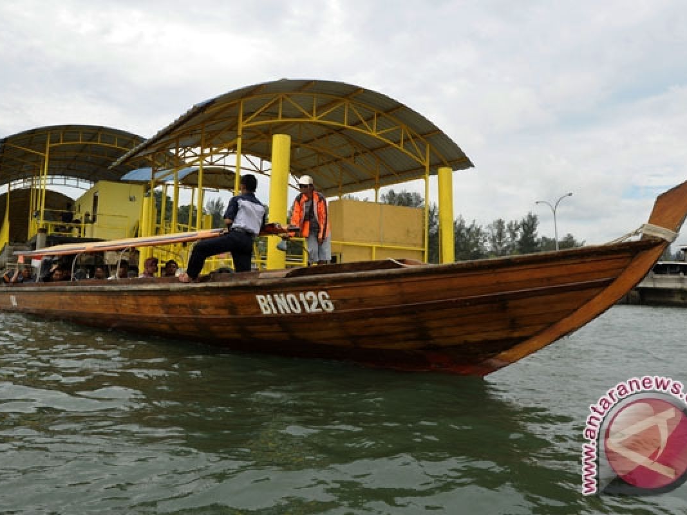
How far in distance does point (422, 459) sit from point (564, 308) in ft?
6.82

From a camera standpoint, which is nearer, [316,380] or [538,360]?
[316,380]

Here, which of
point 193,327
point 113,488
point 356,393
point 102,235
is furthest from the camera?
point 102,235

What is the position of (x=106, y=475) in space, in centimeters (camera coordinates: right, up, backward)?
(-117, -108, -238)

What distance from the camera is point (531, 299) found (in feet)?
13.4

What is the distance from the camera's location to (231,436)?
298 cm

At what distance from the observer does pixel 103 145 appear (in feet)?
58.0

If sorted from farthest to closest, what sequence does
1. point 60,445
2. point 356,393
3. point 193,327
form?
1. point 193,327
2. point 356,393
3. point 60,445

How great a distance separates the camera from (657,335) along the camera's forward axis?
11.1 m

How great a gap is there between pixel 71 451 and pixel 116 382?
5.51 feet

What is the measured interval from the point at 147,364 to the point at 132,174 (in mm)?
12089

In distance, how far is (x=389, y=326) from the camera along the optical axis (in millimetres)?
4528

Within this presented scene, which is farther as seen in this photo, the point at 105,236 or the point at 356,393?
the point at 105,236

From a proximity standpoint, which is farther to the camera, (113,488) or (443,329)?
(443,329)

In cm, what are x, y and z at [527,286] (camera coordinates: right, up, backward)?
(152, -24, -403)

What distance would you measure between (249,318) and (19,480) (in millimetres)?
3002

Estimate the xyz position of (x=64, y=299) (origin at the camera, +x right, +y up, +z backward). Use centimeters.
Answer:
(-480, -71, -827)

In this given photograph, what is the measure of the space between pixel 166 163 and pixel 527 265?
12.0 meters

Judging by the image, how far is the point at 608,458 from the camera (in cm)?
264

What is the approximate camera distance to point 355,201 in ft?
38.5

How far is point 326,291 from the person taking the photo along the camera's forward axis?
460cm

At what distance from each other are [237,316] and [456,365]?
238cm

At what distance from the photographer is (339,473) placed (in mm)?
2514
